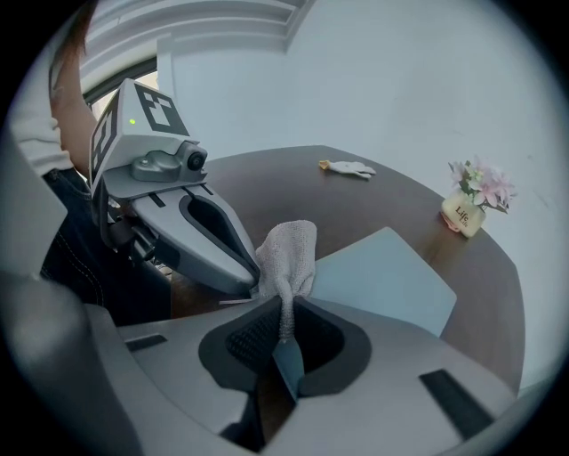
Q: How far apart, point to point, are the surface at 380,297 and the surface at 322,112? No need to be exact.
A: approx 107cm
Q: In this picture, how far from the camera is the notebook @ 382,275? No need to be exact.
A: Maybe 14cm.
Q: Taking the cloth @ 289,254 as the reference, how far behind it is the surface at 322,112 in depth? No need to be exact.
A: Looks like 61cm.
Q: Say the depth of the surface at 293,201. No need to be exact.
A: Somewhere near 28cm.
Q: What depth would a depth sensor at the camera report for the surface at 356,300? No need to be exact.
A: The camera is 12cm from the surface at 356,300.
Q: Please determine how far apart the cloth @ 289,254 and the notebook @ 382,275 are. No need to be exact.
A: Straight line: 12cm.
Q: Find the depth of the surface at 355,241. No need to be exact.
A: Roughly 19cm from the viewpoint.
